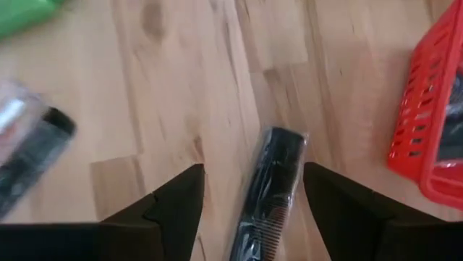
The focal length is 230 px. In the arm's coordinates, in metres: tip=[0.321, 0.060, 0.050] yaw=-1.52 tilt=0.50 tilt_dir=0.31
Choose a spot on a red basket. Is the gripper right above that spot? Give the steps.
Red basket: at (434, 138)
Where the gripper would land: (262, 166)
Gap right in the picture ~ 0.083 m
Gap up in the picture ~ 0.016 m
Picture right, in the arm's axes = (cos(yaw), sin(yaw)) = (cos(-1.52), sin(-1.52)) = (0.051, -0.999)
Picture up, in the arm's axes = (-sin(yaw), cos(yaw)) = (0.999, 0.051)
Move = gap right * picture right + gap up * picture up = 0.083 * (0.051, -0.999) + 0.016 * (0.999, 0.051) = (0.020, -0.082) m
Goal = tip + move = (0.321, 0.060) + (0.020, -0.082) = (0.341, -0.022) m
Length of the move = sqrt(0.020**2 + (-0.082)**2) = 0.084 m
Lined up (within 0.02 m)? 0.084 >= 0.02, so no
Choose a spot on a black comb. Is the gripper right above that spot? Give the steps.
Black comb: at (264, 190)
Where the gripper would land: (262, 166)
Gap right in the picture ~ 0.002 m
Gap up in the picture ~ -0.016 m
Picture right, in the arm's axes = (cos(yaw), sin(yaw)) = (cos(-1.52), sin(-1.52)) = (0.051, -0.999)
Picture up, in the arm's axes = (-sin(yaw), cos(yaw)) = (0.999, 0.051)
Move = gap right * picture right + gap up * picture up = 0.002 * (0.051, -0.999) + (-0.016) * (0.999, 0.051) = (-0.016, -0.003) m
Goal = tip + move = (0.321, 0.060) + (-0.016, -0.003) = (0.305, 0.057) m
Length of the move = sqrt((-0.016)**2 + (-0.003)**2) = 0.016 m
Lined up (within 0.02 m)? 0.016 < 0.02, so yes
